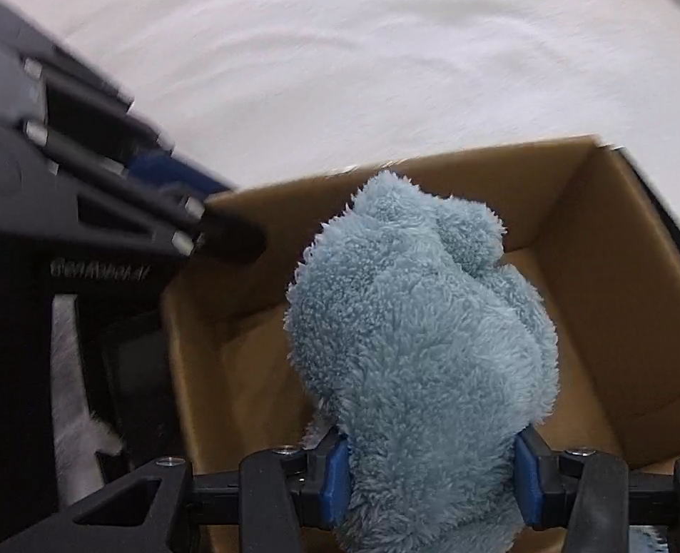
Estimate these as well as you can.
Operator: Guess how far the spot at [490, 453] is from the lens.
A: 21.9in
B: 7.8in
C: 13.0in
D: 4.6in
Robot: D: 4.6in
Operator: How far back from the lens is the spot at [90, 90]?
A: 3.7in
B: 6.5in
Robot: B: 6.5in
Operator: The spot at [608, 396] or the spot at [55, 230], farther from camera?
A: the spot at [608, 396]
B: the spot at [55, 230]
Robot: A: the spot at [608, 396]
Operator: What's the depth to the spot at [456, 532]?
A: 4.6in
B: 0.6in
C: 2.3in
D: 1.2in
Robot: A: 4.6in
Operator: Am I right that the spot at [468, 332] is closer to the camera than the spot at [155, 120], or not?
A: Yes
B: No
Robot: A: Yes
Operator: Estimate, in the real 3D scene, the distance from the spot at [468, 332] to the spot at [55, 230].
A: 7.1in
B: 1.1in
C: 2.0in
D: 3.8in
Robot: D: 3.8in
Operator: Based on this photo, what's the distance between the spot at [456, 532] and the spot at [155, 120]?
A: 58.6in
B: 123.1in
C: 27.9in
D: 13.3in
Robot: D: 13.3in
